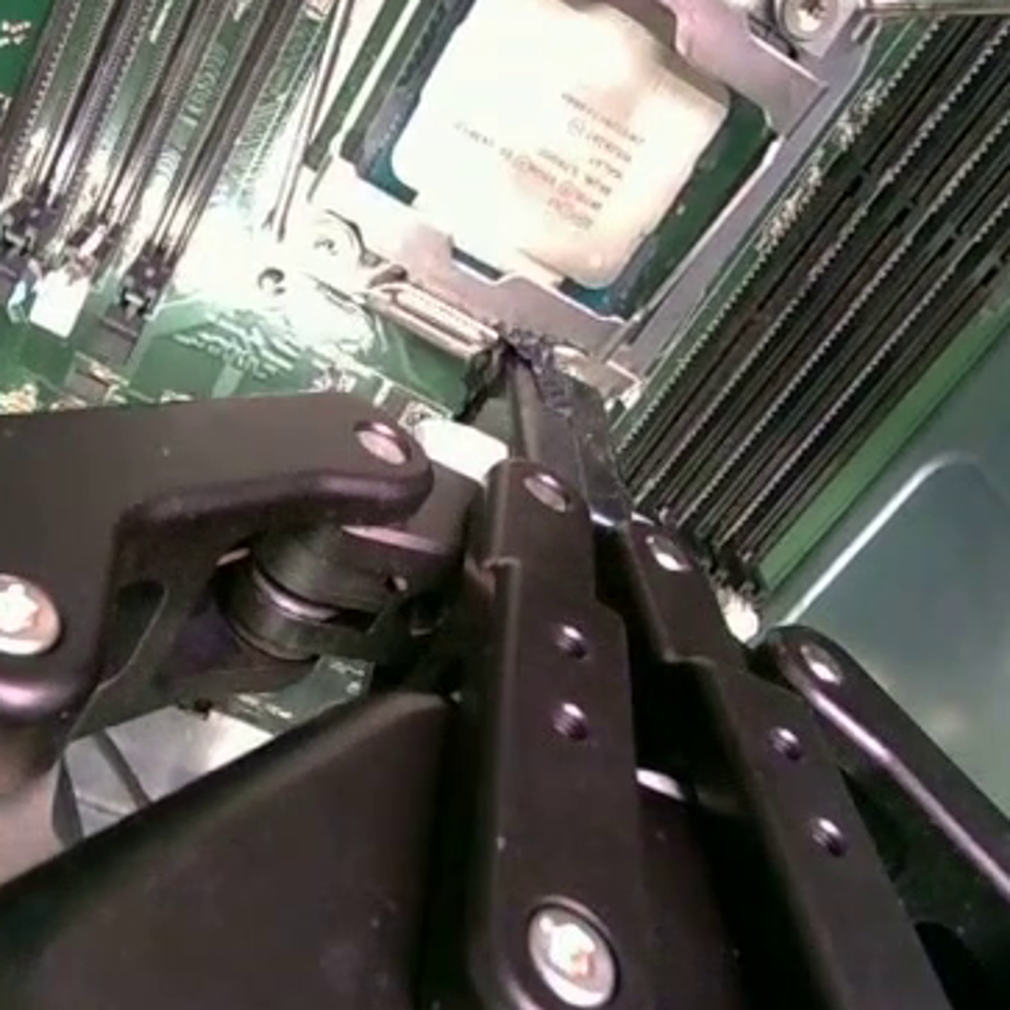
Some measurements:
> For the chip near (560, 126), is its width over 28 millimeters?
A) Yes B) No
A)
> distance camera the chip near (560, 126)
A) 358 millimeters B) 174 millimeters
B)
